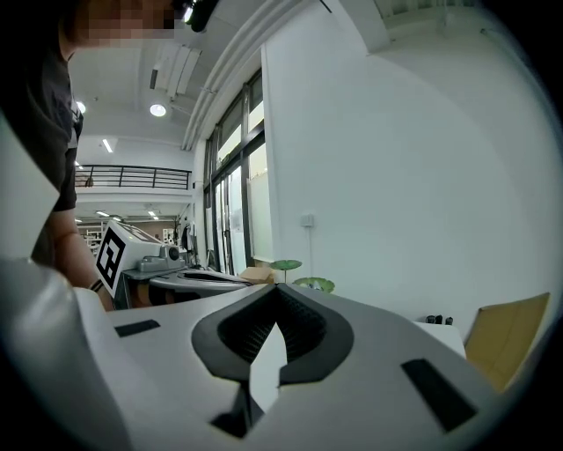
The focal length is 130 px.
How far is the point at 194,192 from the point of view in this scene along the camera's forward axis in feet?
12.992

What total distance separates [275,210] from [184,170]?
5208 millimetres

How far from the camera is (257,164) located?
78.46 inches

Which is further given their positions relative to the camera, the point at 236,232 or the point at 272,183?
the point at 236,232

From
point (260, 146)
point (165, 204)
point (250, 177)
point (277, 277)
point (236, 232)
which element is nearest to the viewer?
point (277, 277)

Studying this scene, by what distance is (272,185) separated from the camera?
1.185m

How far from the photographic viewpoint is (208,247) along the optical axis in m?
3.902

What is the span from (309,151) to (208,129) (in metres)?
4.689

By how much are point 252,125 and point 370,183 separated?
2.361m

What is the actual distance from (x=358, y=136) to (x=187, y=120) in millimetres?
5839

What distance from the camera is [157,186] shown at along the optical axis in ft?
12.192

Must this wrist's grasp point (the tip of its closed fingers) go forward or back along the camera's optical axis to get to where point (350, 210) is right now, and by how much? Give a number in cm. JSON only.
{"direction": "forward", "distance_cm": 61.5}

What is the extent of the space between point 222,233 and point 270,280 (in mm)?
2141

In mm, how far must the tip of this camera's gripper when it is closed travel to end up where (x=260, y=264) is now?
1995

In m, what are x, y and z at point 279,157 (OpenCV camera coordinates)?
(0.011, -0.583, 1.132)

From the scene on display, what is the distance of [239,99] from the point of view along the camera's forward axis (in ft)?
8.767

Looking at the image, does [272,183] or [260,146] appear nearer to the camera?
[272,183]

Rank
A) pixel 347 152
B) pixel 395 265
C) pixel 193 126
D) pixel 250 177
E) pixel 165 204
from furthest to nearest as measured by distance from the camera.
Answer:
pixel 165 204 → pixel 193 126 → pixel 250 177 → pixel 347 152 → pixel 395 265

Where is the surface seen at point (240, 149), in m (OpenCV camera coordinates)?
(-0.664, -1.275, 2.128)

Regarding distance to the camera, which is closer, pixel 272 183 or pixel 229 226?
pixel 272 183

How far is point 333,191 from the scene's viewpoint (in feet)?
2.612

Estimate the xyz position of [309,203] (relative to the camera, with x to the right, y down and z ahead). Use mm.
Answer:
(224, -133, 933)

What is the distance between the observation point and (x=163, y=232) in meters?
4.133

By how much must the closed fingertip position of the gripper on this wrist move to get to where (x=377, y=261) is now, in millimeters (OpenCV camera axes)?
(552, 164, 501)

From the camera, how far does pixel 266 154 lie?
123.0cm

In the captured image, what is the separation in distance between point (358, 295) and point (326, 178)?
0.770 metres

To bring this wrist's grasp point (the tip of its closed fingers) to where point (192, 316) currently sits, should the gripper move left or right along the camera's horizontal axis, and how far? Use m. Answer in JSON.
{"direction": "left", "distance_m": 0.037}
